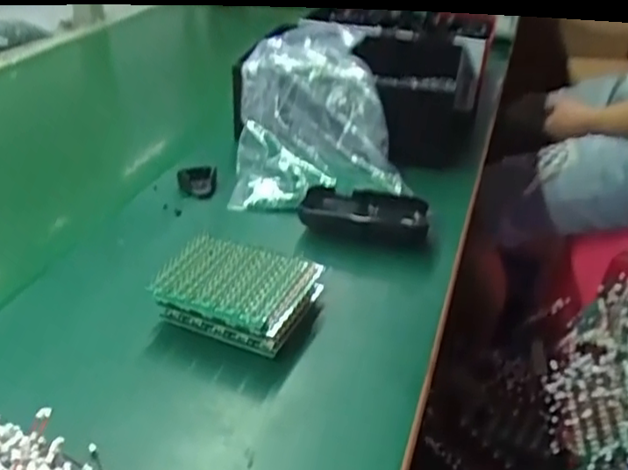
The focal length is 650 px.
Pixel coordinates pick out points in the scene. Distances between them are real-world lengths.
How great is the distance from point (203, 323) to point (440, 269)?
0.200 m

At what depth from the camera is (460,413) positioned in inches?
33.80

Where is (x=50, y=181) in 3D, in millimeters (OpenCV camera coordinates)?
(-560, -115, 1378)

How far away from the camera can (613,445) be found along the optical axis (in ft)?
2.395

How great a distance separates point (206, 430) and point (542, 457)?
1.852ft

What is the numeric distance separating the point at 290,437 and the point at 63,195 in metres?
1.174

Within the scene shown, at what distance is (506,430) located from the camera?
0.799 m

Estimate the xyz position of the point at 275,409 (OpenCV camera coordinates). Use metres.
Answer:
(-0.023, 0.106, 0.395)

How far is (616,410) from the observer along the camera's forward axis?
2.432 feet

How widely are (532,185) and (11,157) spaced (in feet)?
3.330

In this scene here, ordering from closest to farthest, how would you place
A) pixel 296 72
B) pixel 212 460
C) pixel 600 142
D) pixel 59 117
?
1. pixel 212 460
2. pixel 296 72
3. pixel 600 142
4. pixel 59 117

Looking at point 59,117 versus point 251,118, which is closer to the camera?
point 251,118

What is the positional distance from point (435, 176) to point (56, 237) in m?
0.987

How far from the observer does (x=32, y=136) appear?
1.280 m

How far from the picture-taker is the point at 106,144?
1319 millimetres

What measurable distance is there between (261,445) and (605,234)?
3.761ft

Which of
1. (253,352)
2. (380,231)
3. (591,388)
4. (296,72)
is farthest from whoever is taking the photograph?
(591,388)

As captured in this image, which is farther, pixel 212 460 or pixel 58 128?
pixel 58 128

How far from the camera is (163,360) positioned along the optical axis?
1.492 feet

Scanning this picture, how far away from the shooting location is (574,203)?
3.887 ft

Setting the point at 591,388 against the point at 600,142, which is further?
the point at 600,142

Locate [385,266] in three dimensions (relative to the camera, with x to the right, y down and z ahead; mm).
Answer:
(60, 26, 540)

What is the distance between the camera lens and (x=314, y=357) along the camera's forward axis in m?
0.440
